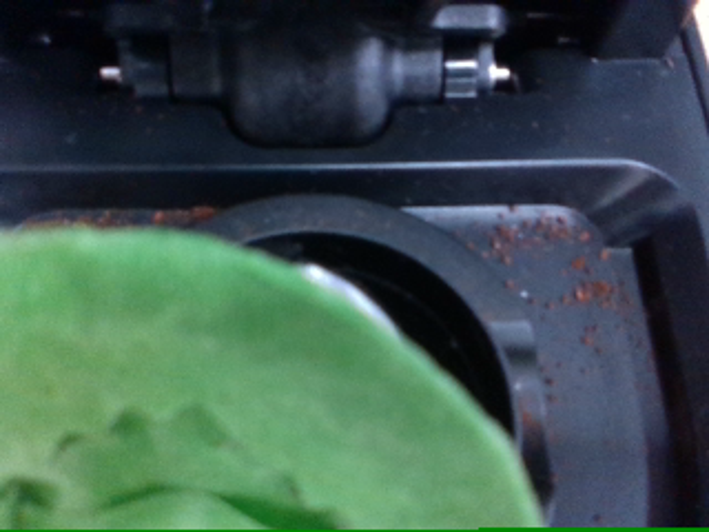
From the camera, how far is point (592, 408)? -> 9.1 centimetres
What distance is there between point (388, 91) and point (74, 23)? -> 5.1 centimetres
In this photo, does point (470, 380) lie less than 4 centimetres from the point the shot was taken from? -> no
